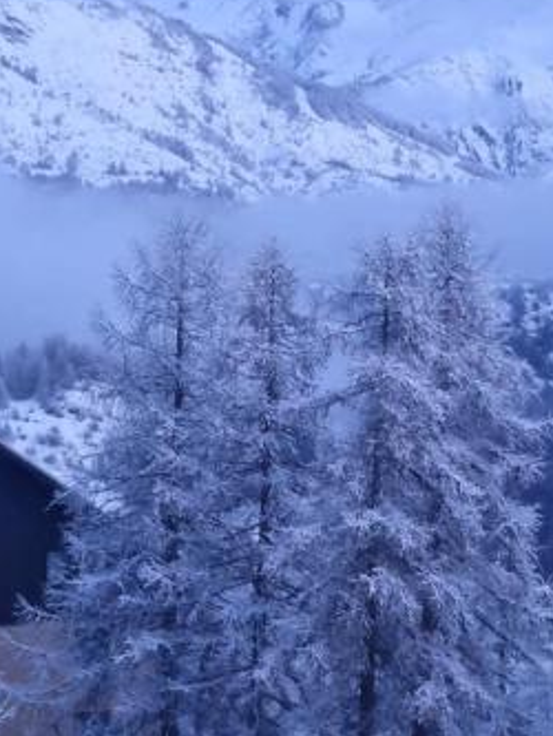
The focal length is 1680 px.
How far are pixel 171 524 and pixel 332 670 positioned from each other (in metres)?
4.45

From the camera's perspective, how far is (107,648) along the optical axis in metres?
29.5

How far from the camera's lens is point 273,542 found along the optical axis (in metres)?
27.1

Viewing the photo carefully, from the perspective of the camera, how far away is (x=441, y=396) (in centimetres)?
2524

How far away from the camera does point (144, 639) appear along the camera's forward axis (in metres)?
27.4

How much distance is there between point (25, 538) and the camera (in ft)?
130

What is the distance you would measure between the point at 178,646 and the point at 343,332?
619 centimetres

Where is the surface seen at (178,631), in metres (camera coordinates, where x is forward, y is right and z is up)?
(28.32, -1.61, -4.32)

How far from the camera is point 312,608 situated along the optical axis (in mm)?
25551

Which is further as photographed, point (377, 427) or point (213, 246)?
point (213, 246)

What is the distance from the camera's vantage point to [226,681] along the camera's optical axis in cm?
2753

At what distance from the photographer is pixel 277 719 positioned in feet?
91.4

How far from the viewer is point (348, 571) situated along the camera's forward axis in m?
25.2

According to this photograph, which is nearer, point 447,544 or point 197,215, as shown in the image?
point 447,544

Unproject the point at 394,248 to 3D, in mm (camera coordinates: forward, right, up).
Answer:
(26159, 1853, 1863)

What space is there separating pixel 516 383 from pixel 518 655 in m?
4.42

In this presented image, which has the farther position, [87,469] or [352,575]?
[87,469]

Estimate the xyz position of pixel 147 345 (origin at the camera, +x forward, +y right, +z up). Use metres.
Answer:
(28.80, -2.20, 0.38)

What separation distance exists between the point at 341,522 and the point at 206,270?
601 centimetres

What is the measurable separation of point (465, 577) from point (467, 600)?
15.4 inches

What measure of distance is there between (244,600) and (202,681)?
5.31 ft
